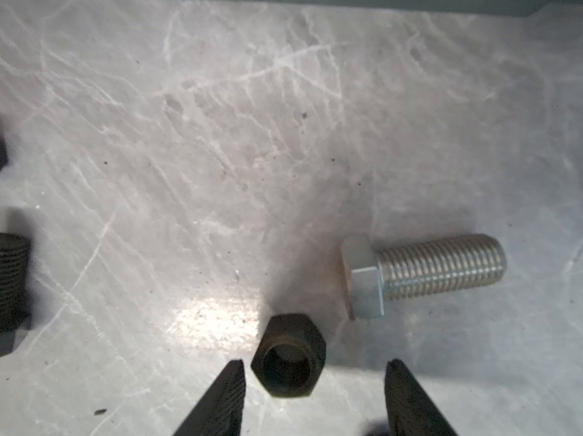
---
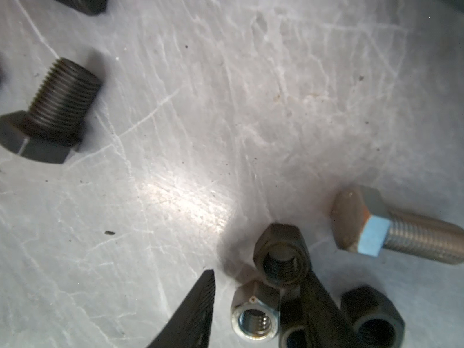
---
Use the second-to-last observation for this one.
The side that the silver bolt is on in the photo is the right.
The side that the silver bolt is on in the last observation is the right.
